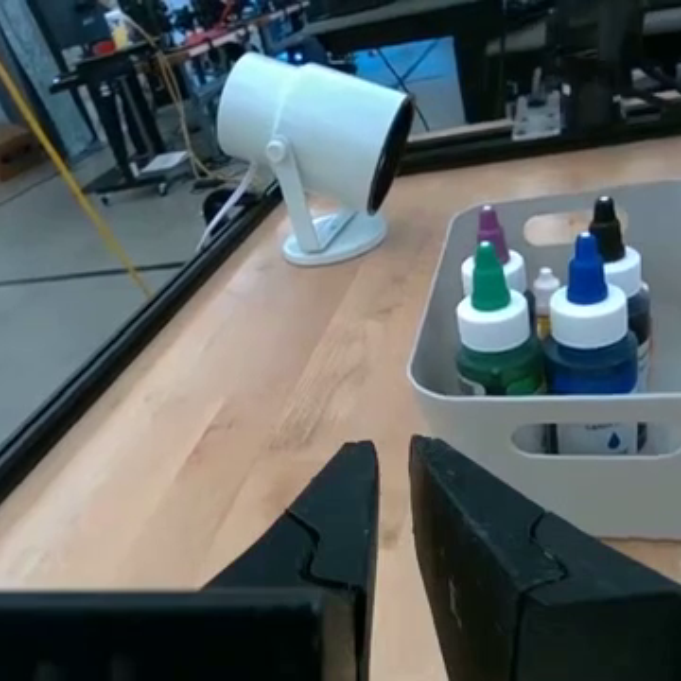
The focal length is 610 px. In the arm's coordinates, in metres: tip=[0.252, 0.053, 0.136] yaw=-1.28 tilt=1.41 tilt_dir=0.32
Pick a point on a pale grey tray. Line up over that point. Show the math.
Pale grey tray: at (606, 492)
Spot straight below the gripper: below the image
Offset right in the image ≈ 0.073 m
Offset up in the image ≈ 0.095 m
Image right, in the arm's axes = (cos(yaw), sin(yaw)) = (cos(-1.28), sin(-1.28)) = (0.287, -0.958)
Image up, in the arm's axes = (-sin(yaw), cos(yaw)) = (0.958, 0.287)
Move = offset right · image right + offset up · image up = 0.073 · (0.287, -0.958) + 0.095 · (0.958, 0.287) = (0.112, -0.043) m
New position = tip + move = (0.252, 0.053) + (0.112, -0.043) = (0.364, 0.010) m
Length of the move = √(0.112² + (-0.043)²) = 0.120 m
Lined up before the move (within 0.02 m)? 0.120 ≥ 0.02, so no
